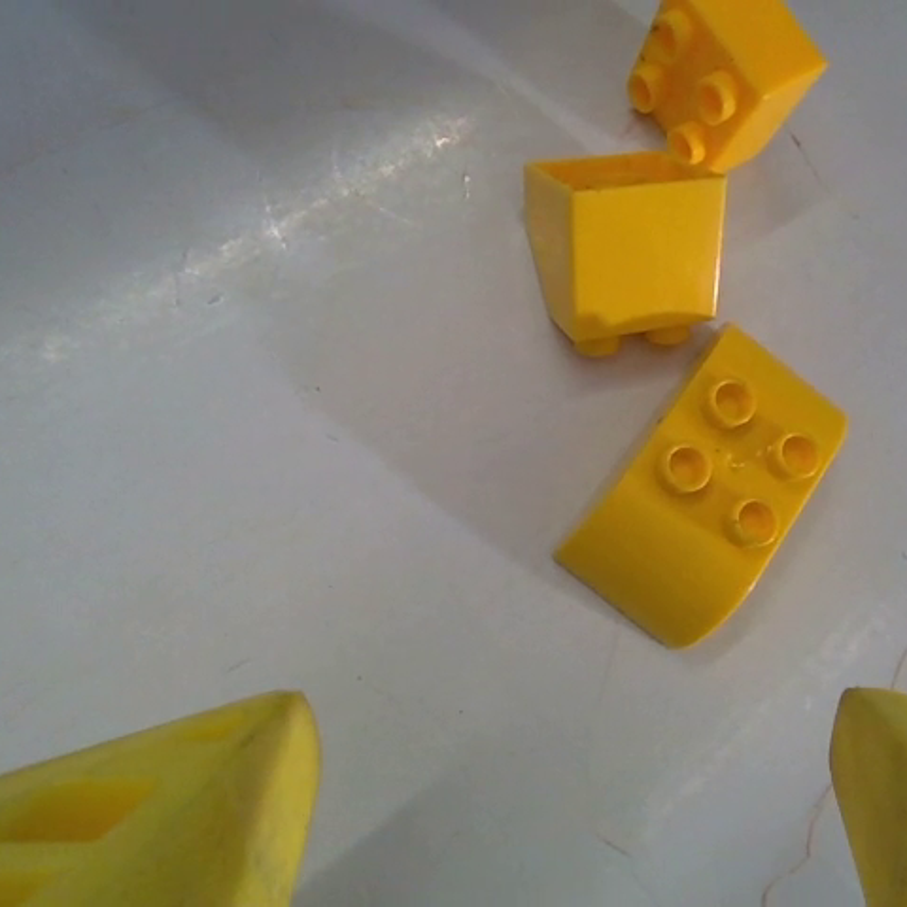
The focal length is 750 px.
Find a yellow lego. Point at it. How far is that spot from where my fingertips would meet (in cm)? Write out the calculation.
Where the fingertips would meet: pixel (574, 729), depth ≈ 9.4 cm
Yellow lego: pixel (681, 539), depth ≈ 13.5 cm
Forward = object depth − fingertip depth = 13.5 − 9.4 = 4.1 cm
Right of the fingertips ≈ 2.0 cm
Down from the fingertips ≈ -1.9 cm
Distance = √(forward² + right² + down²) = √(4.1² + 2.0² + (-1.9)²) = 4.9 cm
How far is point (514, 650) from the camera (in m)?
0.142
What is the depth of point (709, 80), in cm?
14.6
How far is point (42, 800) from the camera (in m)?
0.068
